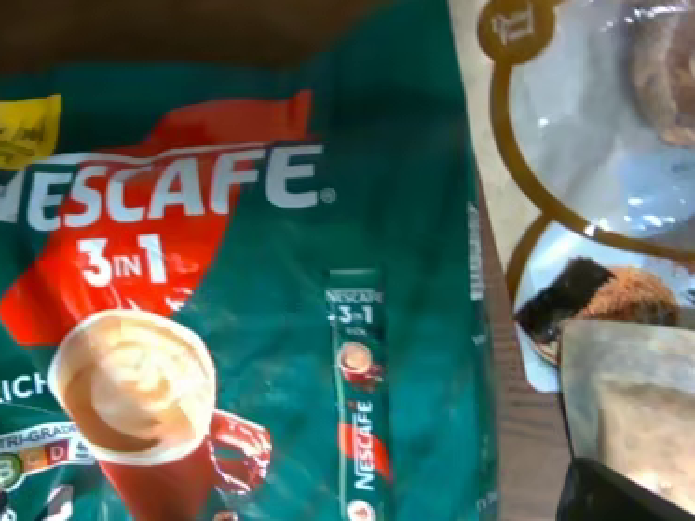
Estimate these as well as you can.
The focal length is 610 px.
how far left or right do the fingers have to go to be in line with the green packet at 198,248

left by 1.9 cm

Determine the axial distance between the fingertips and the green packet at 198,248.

8.8 cm

